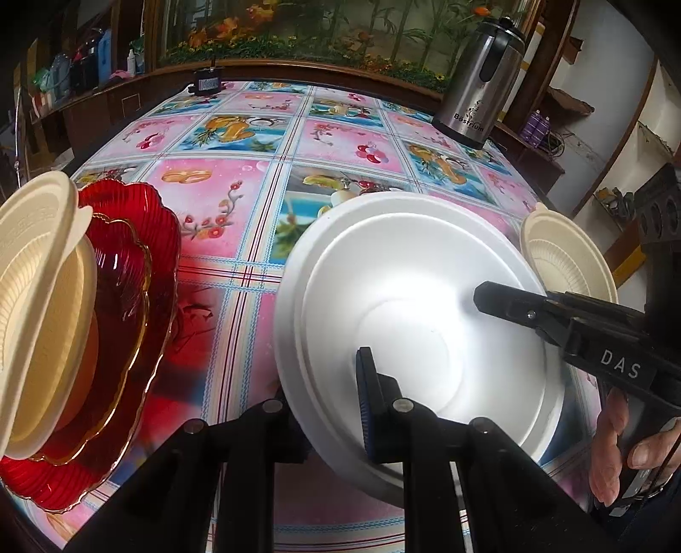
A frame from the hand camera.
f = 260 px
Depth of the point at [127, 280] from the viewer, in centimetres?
Roughly 11.6 centimetres.
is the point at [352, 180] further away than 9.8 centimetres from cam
yes
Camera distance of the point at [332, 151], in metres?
0.270 metres.
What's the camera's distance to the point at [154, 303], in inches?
Maybe 3.8 inches.
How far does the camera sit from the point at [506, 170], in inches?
Roughly 16.7 inches.
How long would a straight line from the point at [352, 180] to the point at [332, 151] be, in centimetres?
Around 6.3 centimetres.
